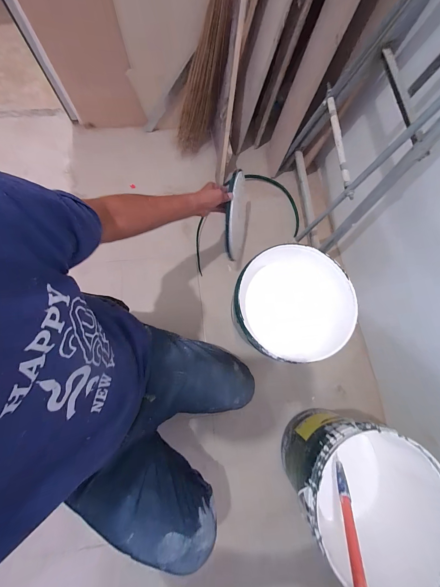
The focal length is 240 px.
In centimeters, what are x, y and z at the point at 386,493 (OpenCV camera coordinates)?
(43.7, 52.5, 66.8)

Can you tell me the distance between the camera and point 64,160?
1.11 meters

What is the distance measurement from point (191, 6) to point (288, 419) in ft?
5.27

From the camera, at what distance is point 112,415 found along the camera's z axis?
1.252 feet

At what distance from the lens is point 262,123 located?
1001mm

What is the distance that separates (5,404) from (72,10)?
4.912ft

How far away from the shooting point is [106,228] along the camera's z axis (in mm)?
449

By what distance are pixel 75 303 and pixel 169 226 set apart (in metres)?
0.78

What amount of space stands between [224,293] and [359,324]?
0.51 metres

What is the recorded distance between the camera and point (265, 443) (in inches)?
32.29

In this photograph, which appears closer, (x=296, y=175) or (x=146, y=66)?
(x=296, y=175)

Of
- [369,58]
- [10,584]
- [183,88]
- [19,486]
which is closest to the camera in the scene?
[19,486]

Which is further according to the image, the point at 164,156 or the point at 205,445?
the point at 164,156

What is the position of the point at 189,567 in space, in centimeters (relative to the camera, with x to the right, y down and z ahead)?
(-6.5, 57.2, 52.8)

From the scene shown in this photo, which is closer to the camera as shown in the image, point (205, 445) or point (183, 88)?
point (205, 445)

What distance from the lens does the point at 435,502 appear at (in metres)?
0.60

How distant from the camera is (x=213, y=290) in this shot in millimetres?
928

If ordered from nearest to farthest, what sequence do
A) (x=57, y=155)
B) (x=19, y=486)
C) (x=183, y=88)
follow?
(x=19, y=486) < (x=183, y=88) < (x=57, y=155)

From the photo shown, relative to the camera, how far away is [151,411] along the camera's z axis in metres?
0.51

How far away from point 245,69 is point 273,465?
1393mm

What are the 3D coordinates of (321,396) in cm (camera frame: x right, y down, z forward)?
(35.3, 35.9, 86.7)

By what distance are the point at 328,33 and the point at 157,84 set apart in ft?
3.11

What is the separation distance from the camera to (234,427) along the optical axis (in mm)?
838
